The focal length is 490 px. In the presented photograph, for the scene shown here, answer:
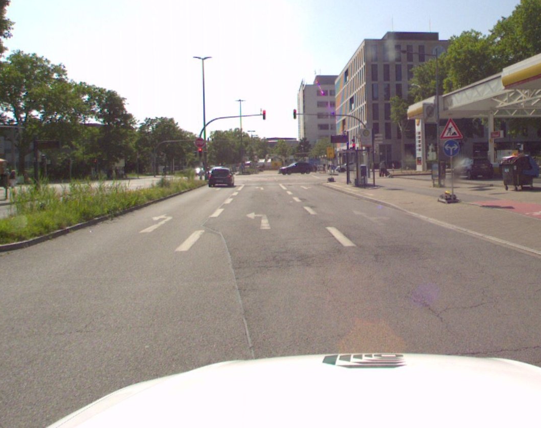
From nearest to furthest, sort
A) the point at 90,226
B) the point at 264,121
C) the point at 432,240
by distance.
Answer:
the point at 432,240 → the point at 90,226 → the point at 264,121

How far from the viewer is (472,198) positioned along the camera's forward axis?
17.5m

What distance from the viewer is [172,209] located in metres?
19.3

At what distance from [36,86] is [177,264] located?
253 ft

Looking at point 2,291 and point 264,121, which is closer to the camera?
point 2,291

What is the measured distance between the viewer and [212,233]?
1185 cm

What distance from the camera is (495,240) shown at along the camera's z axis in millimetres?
9439

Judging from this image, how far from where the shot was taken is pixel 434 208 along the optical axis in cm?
1600

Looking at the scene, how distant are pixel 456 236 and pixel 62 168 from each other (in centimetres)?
8422

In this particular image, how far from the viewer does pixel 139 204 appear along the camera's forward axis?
19223mm

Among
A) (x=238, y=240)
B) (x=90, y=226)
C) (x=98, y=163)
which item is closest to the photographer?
(x=238, y=240)

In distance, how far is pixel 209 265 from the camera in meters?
8.03

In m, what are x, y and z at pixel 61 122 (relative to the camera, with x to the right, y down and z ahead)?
(-29.42, -13.45, 77.15)

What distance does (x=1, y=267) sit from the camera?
28.1 feet

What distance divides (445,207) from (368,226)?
194 inches

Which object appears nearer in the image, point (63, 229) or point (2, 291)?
point (2, 291)

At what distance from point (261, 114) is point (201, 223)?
110ft

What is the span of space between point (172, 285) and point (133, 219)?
362 inches

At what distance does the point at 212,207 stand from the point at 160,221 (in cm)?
504

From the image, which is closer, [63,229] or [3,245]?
[3,245]

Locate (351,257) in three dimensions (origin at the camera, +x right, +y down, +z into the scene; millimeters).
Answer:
(1421, 708, 8315)

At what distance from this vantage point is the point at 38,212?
1385 centimetres

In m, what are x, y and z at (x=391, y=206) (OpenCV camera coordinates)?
(4.53, -0.28, 17.84)
